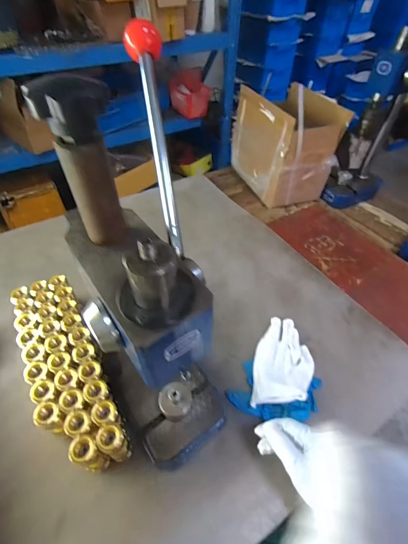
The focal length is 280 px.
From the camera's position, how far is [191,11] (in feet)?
3.498

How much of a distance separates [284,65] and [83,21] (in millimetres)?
1106

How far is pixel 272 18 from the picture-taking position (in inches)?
53.67

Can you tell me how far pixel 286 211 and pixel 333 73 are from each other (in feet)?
5.445

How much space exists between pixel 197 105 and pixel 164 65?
0.305m

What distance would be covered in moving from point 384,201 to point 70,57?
1.091m

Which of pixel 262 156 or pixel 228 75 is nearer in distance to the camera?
pixel 262 156

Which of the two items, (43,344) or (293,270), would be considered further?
(293,270)

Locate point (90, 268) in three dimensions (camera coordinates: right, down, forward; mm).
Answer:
(-90, -3, 224)

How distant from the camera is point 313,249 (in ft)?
2.271

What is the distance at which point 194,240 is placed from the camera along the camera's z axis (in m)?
0.676

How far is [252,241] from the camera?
0.688 m

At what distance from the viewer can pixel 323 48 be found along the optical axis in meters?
1.739

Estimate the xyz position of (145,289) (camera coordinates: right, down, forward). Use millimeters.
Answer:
(-37, 11, 181)

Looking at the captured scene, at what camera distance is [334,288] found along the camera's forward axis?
600mm

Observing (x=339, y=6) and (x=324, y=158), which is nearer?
(x=324, y=158)

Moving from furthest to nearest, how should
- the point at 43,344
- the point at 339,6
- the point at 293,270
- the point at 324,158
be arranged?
1. the point at 339,6
2. the point at 324,158
3. the point at 293,270
4. the point at 43,344

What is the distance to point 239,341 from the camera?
523 mm

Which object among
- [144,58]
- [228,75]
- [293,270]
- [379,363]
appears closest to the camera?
[144,58]

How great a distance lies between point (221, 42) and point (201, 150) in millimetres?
558

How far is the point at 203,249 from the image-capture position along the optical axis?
0.659 m

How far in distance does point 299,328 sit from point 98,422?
38.4cm

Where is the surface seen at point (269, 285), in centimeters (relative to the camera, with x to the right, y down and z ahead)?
(14.2, 2.9, 61.6)
